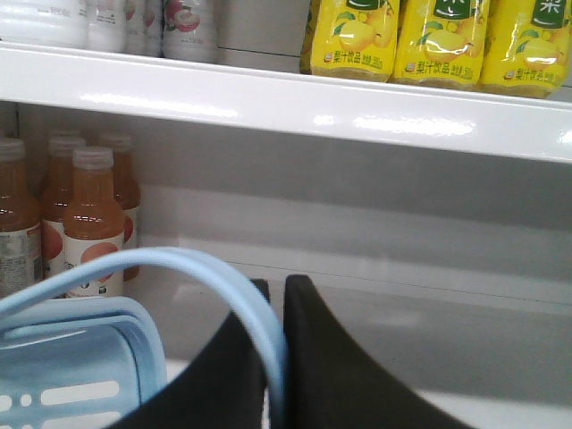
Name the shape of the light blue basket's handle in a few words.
A curved arch.
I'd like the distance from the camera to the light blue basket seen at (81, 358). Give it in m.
about 0.218 metres
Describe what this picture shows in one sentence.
A light blue plastic basket with a curved handle is in front of white store shelves holding bottles of reddish-brown drink, with yellow packages and white containers on the shelf above, and a dark, blurry object at the bottom.
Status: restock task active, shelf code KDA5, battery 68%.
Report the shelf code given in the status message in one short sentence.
The shelf code is KDA5.
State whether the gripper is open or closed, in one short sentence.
The dark gripper fingers look closed, or nearly so.
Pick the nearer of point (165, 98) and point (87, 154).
point (165, 98)
